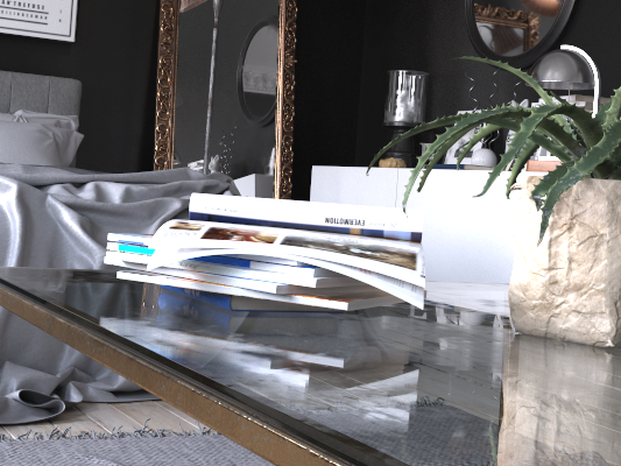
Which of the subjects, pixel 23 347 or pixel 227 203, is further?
pixel 23 347

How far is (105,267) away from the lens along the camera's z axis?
3446mm

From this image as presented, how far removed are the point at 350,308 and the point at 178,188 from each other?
280 centimetres

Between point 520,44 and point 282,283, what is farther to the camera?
point 520,44

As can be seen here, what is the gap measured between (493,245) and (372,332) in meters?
3.92

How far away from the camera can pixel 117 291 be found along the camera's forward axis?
1386 mm

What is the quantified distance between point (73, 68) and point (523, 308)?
5349 mm

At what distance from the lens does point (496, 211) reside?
5.02 m

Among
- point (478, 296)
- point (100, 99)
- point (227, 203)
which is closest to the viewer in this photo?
point (227, 203)

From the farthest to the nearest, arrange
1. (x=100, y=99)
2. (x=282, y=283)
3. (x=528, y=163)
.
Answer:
(x=100, y=99) → (x=528, y=163) → (x=282, y=283)

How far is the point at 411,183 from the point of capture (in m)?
1.14

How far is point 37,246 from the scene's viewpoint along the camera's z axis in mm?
3420

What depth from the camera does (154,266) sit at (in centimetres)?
120

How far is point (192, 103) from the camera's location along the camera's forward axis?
6.53m

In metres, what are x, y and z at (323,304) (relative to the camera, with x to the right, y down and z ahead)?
(0.01, 0.08, 1.17)

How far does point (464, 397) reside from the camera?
0.84 metres

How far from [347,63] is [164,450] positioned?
15.9 ft

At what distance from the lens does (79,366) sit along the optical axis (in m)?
3.38

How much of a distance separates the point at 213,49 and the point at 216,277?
192 inches

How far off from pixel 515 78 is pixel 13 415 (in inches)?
151

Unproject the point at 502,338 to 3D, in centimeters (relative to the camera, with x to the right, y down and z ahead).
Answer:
(22, 12, 124)

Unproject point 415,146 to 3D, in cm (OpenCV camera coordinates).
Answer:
(65, -54, 648)

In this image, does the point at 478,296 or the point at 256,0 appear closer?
the point at 478,296
